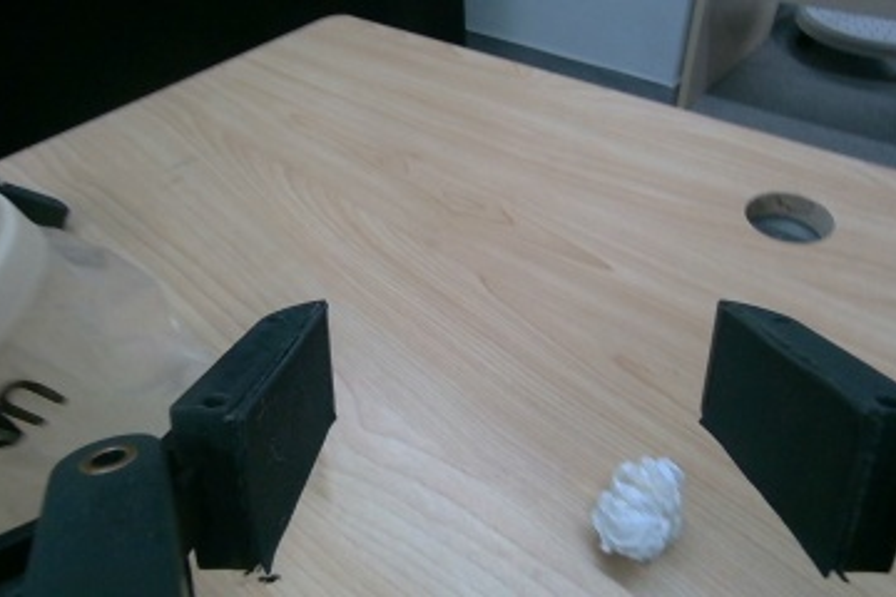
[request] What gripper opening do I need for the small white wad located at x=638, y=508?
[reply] It measures about 3.2 centimeters.
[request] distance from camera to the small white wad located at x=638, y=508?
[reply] I'd say 19.3 centimeters.
